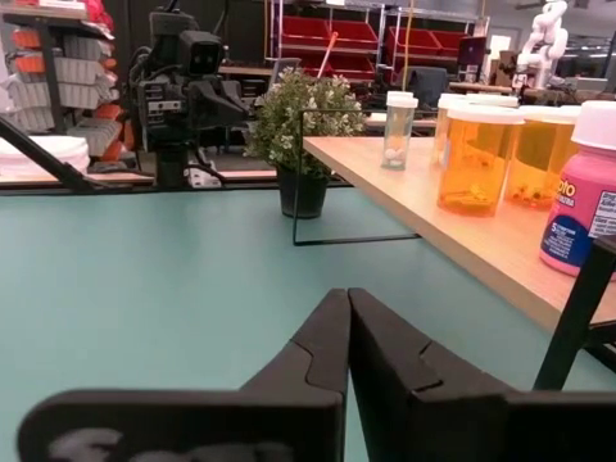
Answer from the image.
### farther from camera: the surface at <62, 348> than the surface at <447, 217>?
Yes.

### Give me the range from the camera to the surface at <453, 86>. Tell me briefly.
The camera is separated from the surface at <453, 86> by 379.5 cm.

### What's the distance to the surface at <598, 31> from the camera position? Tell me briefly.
The camera is separated from the surface at <598, 31> by 412.1 cm.

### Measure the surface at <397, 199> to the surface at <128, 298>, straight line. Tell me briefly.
Between the surface at <397, 199> and the surface at <128, 298>, the distance is 28.6 cm.

